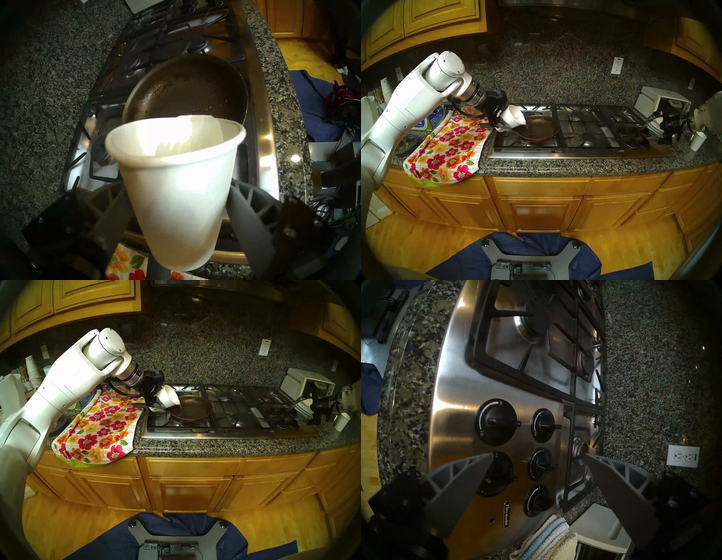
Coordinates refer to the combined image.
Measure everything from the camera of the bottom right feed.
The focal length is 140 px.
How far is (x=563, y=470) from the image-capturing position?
32.5 centimetres

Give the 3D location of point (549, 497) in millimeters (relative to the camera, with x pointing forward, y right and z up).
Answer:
(294, 24, -177)

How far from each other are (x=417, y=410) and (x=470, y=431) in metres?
0.064

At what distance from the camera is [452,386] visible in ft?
0.502

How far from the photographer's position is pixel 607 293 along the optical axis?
1.822ft

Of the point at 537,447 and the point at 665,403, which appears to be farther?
the point at 665,403

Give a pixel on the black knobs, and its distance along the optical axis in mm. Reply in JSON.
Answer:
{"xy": [498, 422], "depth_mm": 189}

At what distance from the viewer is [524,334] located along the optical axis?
0.249m

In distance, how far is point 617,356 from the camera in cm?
52.7

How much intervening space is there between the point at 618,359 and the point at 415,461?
0.674 meters

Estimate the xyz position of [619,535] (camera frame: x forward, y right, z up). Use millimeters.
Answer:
(325, 234, -343)

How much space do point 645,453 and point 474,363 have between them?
0.566m

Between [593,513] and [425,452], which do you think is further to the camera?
[593,513]

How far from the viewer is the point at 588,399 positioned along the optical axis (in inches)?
16.37

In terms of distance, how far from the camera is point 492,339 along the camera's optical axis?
0.201 m

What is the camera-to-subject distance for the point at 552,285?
10.31 inches

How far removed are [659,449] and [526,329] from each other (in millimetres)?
537

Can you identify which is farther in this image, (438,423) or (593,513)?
(593,513)
